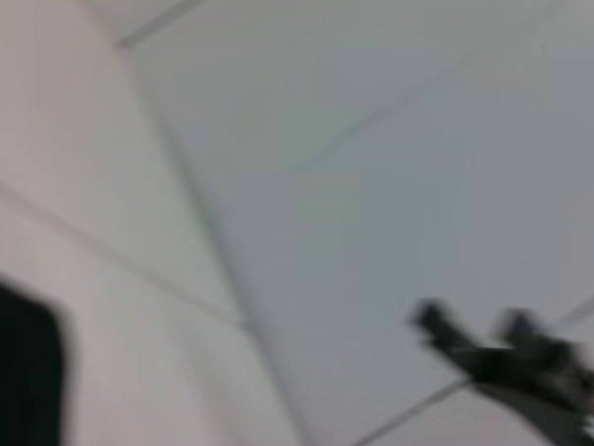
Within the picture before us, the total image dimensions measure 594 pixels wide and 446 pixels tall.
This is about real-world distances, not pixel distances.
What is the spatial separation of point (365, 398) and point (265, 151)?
381mm

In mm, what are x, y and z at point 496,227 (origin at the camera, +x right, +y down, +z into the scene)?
(251, 6, 758)

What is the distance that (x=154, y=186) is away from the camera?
0.79 m

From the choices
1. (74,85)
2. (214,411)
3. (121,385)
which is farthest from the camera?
(74,85)

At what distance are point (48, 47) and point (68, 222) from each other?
31.9 cm

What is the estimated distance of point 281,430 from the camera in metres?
0.70

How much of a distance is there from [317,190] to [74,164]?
14.68 inches

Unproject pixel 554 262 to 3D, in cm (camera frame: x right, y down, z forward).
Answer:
(30.8, 4.7, 72.5)

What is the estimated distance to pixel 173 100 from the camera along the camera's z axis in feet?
3.17

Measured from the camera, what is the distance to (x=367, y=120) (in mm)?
858

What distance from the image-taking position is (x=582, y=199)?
73.8 cm

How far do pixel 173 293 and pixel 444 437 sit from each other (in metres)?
0.36

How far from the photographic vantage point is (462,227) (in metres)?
0.77

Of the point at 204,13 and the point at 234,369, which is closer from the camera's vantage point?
the point at 234,369

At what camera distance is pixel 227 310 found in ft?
2.56

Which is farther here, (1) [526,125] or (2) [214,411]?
(1) [526,125]

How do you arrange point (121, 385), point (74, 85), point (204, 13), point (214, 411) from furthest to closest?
point (204, 13) > point (74, 85) > point (214, 411) > point (121, 385)

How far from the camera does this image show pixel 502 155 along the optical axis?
785 millimetres

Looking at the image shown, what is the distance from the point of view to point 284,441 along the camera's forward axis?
685mm

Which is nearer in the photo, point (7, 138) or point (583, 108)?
point (7, 138)

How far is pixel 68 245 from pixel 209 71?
0.58 m

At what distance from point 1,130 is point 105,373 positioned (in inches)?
8.06

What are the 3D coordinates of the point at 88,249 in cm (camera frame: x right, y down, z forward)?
(-16.7, 2.1, 48.0)
